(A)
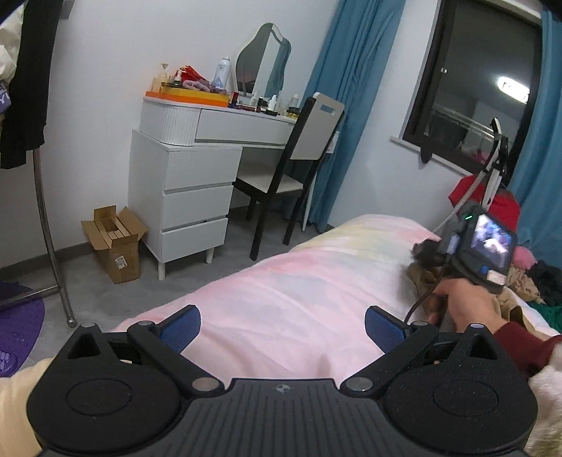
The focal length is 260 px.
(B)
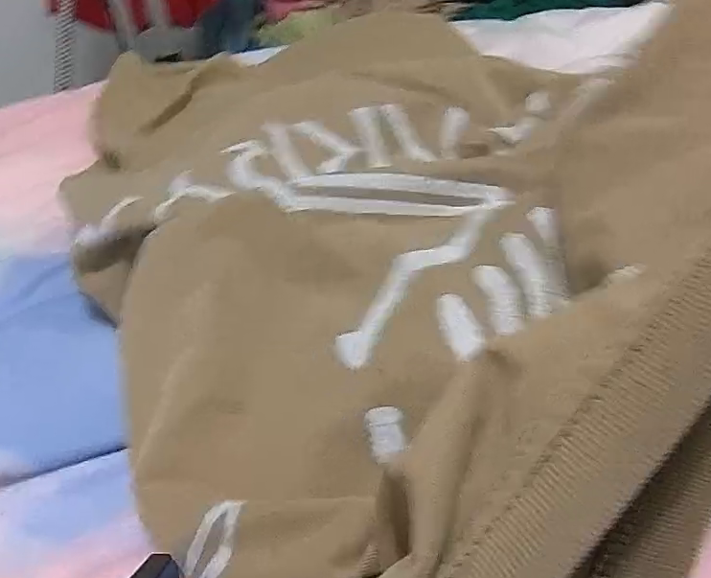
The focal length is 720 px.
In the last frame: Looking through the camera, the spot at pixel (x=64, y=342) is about 27 cm away.
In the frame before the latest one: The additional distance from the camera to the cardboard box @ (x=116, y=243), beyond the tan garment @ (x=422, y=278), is 54 cm.
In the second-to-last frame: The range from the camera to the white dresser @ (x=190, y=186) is 98 cm.
